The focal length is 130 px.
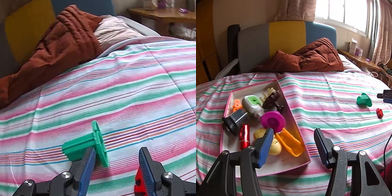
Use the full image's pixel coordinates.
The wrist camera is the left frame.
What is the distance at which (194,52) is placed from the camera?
1.001ft

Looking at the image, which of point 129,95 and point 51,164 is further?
point 129,95

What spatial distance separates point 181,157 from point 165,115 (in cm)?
7.8

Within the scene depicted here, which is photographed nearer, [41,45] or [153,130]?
[153,130]

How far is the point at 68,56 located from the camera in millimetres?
360

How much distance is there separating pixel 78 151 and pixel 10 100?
12.56 inches

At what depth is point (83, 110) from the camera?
0.254 meters

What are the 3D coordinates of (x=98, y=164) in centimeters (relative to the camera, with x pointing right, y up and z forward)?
(-0.1, -9.6, 17.3)

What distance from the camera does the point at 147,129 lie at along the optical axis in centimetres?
18.9

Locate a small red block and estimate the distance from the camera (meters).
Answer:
(139,183), 0.129 meters

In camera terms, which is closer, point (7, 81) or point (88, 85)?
point (88, 85)

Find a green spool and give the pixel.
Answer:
(87, 145)

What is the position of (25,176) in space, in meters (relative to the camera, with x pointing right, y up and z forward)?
(-0.142, -0.137, 0.182)

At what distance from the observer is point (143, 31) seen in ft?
1.652

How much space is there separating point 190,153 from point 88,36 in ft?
1.365

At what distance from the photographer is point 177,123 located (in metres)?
0.180

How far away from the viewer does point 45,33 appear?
0.494 meters

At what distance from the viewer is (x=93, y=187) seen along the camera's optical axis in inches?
5.91

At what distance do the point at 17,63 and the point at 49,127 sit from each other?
2.622ft
